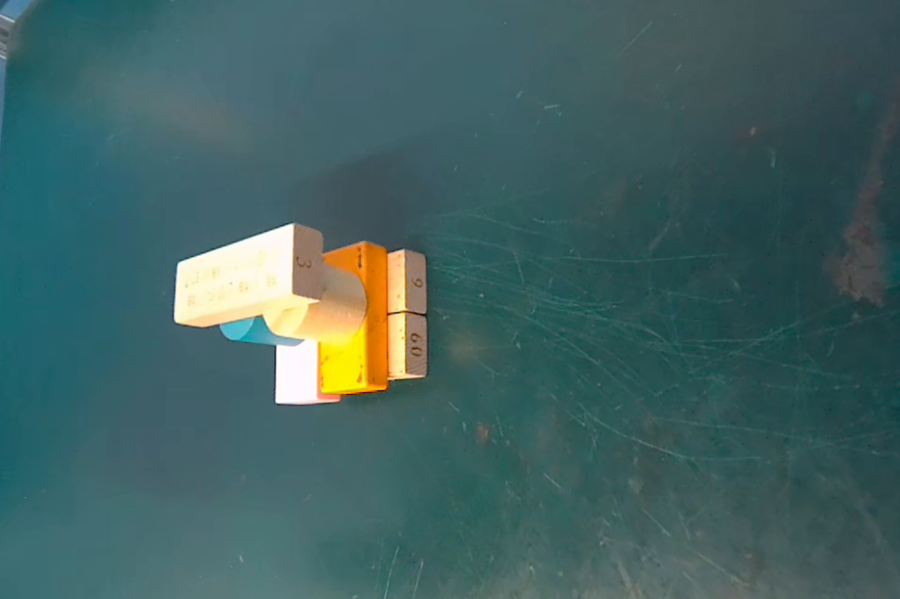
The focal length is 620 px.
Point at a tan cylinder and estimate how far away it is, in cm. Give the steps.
Location: (331, 319)
Edge pixels: (293, 337), (361, 283)
Apparent size = √((361 - 293)² + (337 - 283)²) = 87 px
True size ≈ 3.4 cm
Depth = focal length · true size / apparent size = 620 · 3.4 / 87 = 24.2 cm
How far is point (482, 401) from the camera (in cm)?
24.8
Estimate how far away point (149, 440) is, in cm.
41.5
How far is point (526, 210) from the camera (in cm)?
24.3
